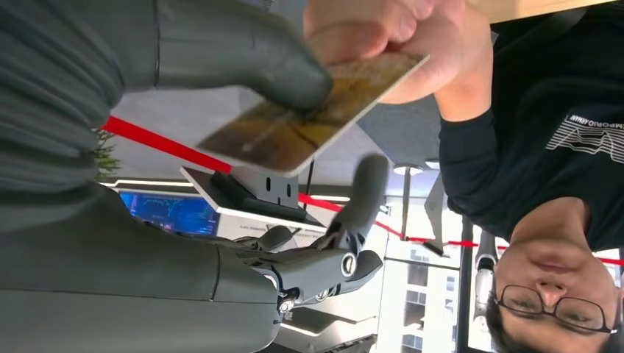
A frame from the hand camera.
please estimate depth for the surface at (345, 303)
About 594.2 centimeters.
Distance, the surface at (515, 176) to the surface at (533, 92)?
Somewhere around 17.9 centimeters.
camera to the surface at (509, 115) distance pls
67.4 centimeters from the camera.
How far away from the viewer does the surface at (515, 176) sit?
Depth: 66.1 centimeters.
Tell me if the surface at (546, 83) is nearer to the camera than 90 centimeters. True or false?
True
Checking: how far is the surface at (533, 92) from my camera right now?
The camera is 65.1 centimeters from the surface at (533, 92).
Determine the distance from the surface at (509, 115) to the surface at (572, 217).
Close to 23.6 centimeters.
